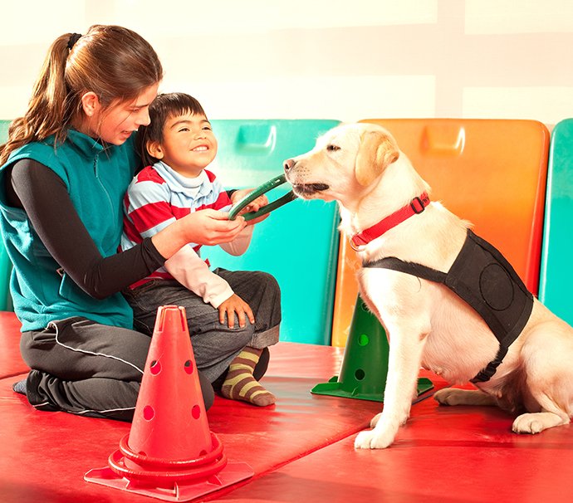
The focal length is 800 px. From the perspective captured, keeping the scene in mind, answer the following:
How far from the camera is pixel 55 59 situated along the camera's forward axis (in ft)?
7.20

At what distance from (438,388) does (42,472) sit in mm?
1286

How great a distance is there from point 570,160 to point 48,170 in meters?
1.84

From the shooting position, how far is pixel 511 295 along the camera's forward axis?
212cm

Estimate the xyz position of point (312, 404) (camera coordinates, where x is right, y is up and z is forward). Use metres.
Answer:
(0.07, -0.44, 2.28)

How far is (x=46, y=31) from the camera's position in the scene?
4113mm

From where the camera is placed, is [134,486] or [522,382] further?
[522,382]

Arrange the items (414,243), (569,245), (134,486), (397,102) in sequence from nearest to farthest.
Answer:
(134,486) → (414,243) → (569,245) → (397,102)

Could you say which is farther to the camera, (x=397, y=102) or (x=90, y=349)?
(x=397, y=102)

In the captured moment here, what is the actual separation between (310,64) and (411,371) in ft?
6.24

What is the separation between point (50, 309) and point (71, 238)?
0.25 meters

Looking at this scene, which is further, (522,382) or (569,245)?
(569,245)

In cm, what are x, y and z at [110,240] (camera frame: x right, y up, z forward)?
(-51, 3, 232)

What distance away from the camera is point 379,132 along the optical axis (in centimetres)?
208

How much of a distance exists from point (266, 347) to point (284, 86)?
1.51 meters

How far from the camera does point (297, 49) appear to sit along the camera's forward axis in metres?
3.53

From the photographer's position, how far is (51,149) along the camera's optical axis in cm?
215

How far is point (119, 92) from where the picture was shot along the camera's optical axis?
2143 mm

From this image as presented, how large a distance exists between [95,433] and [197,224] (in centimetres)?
58

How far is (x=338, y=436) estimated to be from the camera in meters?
2.01

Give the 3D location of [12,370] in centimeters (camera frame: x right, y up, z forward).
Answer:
(-89, -39, 259)

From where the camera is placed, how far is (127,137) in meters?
2.27

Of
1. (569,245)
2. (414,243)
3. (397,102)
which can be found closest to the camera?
(414,243)
